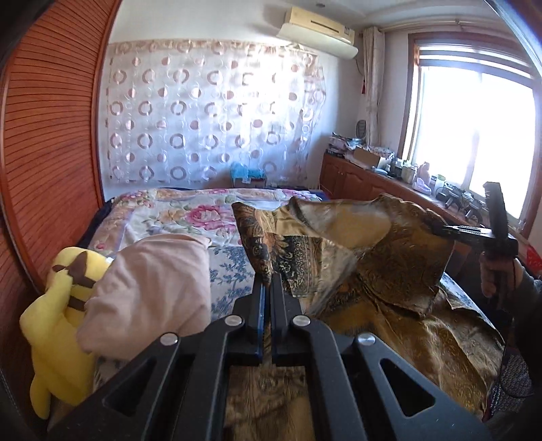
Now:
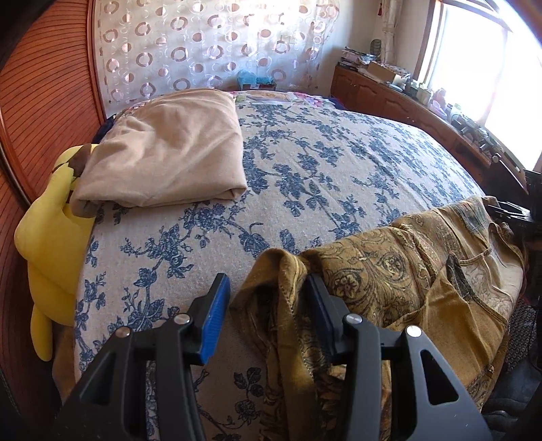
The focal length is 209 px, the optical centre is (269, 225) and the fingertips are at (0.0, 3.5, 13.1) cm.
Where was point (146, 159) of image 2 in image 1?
[134, 328]
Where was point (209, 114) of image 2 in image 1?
[182, 281]
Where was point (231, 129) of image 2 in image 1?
[201, 300]
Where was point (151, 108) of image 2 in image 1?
[135, 255]
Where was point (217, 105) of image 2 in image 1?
[190, 266]
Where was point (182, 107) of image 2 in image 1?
[160, 266]
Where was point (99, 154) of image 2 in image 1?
[96, 308]
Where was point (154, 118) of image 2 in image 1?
[138, 271]
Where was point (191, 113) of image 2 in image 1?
[168, 276]
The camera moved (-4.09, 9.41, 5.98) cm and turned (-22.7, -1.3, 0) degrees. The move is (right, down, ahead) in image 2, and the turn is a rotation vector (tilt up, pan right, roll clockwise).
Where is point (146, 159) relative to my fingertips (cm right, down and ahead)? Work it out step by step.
Match in image 1: (134, 328)
Lens distortion: too large to triangulate
Depth by eye ≈ 14.9 cm
Right of the camera ≈ -10.5 cm
Down from the camera ≈ -5.6 cm
From the fingertips = (right, down, depth) - fingertips = (-10.5, -5.6, 14.9) - (0.0, 3.5, 13.1) = (-10.5, -9.1, 1.8) cm
If I closed now, would that point be between the fingertips? no
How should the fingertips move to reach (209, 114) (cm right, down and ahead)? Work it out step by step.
Match in image 1: (182, 281)
Lens distortion: too large to triangulate
Depth by eye ≈ 20.4 cm
Right of the camera ≈ -6.7 cm
Down from the camera ≈ -12.5 cm
From the fingertips = (right, down, depth) - fingertips = (-6.7, -12.5, 20.4) - (0.0, 3.5, 13.1) = (-6.7, -16.0, 7.3) cm
If I closed now, would that point be between the fingertips? no
